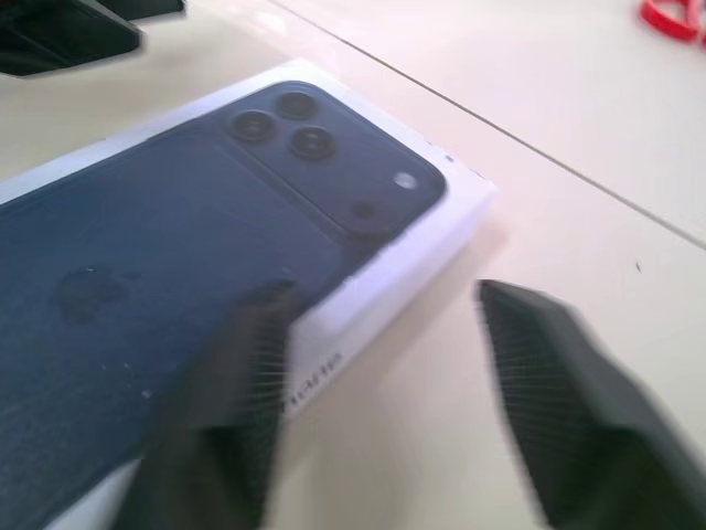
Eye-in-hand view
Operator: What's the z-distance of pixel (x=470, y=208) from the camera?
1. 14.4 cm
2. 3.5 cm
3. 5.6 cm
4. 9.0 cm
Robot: 1. 14.4 cm
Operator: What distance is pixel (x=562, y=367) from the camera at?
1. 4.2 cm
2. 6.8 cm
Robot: 2. 6.8 cm
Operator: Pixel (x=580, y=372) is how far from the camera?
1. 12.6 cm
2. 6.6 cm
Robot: 2. 6.6 cm
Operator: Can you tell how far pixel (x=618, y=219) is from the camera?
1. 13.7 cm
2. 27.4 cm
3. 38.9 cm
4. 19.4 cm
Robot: 4. 19.4 cm
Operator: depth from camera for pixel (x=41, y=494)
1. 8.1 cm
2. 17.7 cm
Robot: 1. 8.1 cm
